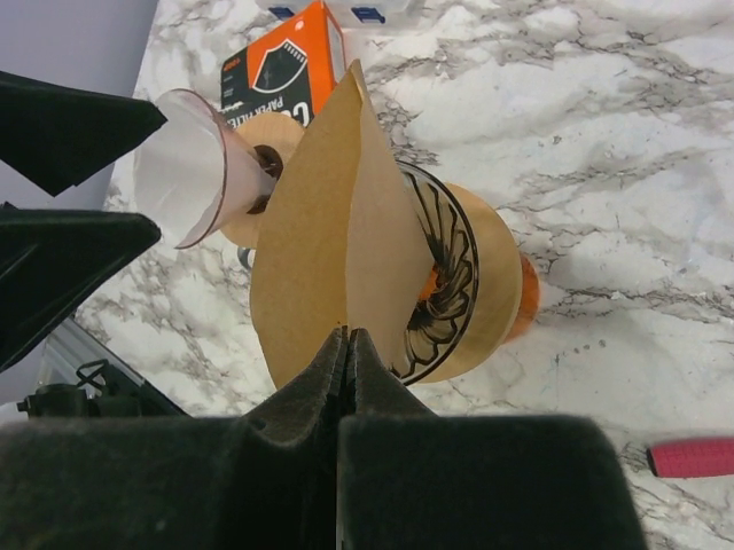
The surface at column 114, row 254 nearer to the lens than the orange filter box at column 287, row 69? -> yep
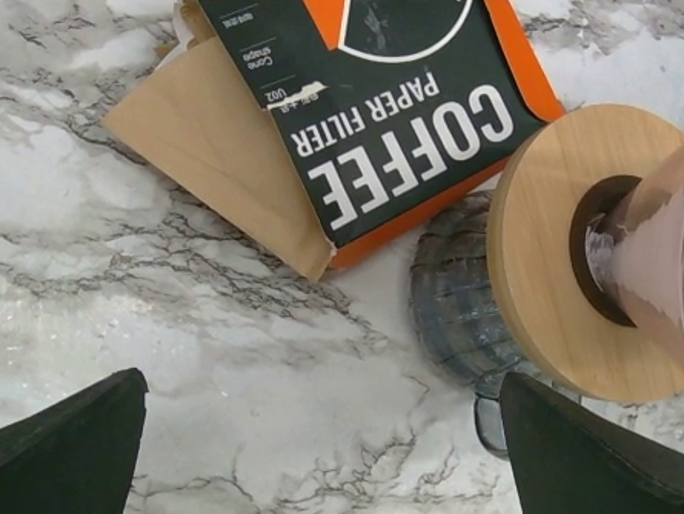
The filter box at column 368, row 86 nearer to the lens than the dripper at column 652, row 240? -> nope
